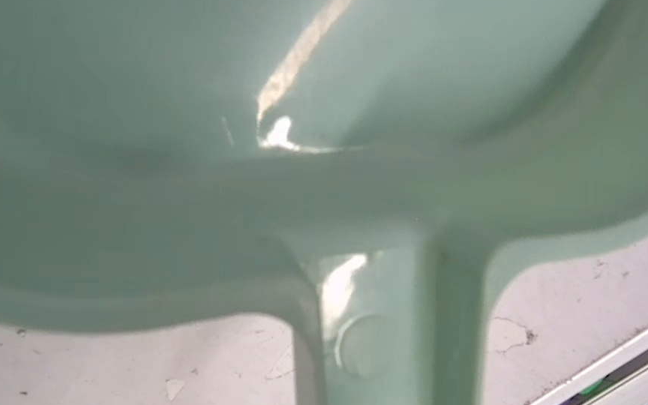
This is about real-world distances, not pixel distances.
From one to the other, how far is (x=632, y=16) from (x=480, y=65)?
0.03 m

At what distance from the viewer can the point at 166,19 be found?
3.54 inches

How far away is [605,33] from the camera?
100mm

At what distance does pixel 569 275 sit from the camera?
0.492 ft

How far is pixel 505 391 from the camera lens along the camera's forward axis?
172mm

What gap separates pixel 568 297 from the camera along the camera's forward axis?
0.15 meters

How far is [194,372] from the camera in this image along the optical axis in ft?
0.51

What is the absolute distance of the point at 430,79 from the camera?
100mm

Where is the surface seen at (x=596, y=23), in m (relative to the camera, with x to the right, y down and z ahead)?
(0.052, -0.031, 0.100)

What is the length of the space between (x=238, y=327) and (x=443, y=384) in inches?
3.30

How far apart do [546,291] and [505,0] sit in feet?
0.28

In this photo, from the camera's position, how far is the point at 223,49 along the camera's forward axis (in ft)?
0.30

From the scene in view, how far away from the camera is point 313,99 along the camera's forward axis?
9.7cm

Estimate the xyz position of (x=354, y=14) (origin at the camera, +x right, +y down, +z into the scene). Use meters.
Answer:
(0.006, -0.031, 0.096)

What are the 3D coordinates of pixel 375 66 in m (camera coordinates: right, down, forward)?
(0.010, -0.023, 0.098)
